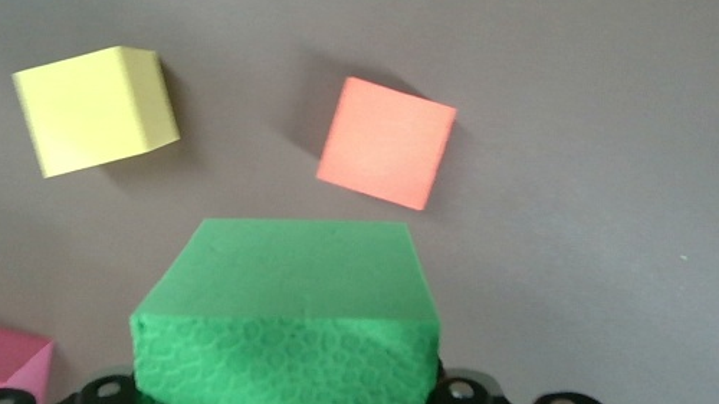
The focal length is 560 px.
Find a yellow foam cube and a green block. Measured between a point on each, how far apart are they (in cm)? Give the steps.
Yellow foam cube: at (97, 108), depth ~ 30.5 cm
Green block: at (286, 335), depth ~ 10.7 cm
Difference in the image plane ~ 13.4 cm
Depth difference = 30.5 - 10.7 = 19.8 cm
Straight-line distance = sqrt(difference in the image plane**2 + depth difference**2) = sqrt(13.4**2 + 19.8**2) = 23.9 cm
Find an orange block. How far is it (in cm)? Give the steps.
Location: (388, 134)
Edge pixels: (331, 126), (439, 160)
Apparent size = sqrt((439 - 331)**2 + (160 - 126)**2) = 113 px
Actual size ~ 6.3 cm
Depth = focal length * actual size / apparent size = 560 * 6.3 / 113 = 31.2 cm
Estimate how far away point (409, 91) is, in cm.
36.4
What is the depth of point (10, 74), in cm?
36.6
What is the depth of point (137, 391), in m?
0.115
